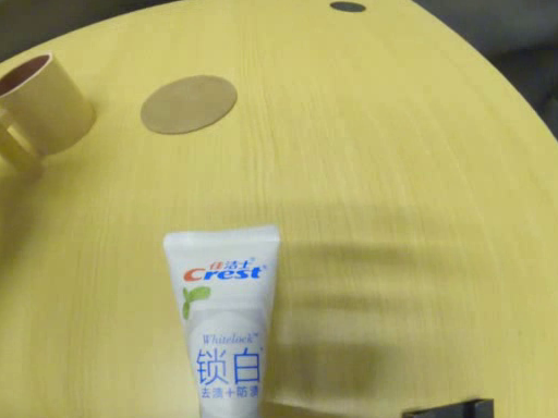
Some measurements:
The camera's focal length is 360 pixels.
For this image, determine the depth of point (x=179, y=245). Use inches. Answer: 5.1 inches
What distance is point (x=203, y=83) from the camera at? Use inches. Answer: 13.3 inches
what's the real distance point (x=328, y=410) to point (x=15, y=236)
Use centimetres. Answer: 30.3 centimetres
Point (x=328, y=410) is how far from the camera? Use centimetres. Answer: 16.8 centimetres
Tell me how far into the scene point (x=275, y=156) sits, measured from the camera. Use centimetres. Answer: 27.3 centimetres
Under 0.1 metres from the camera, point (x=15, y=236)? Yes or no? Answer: no
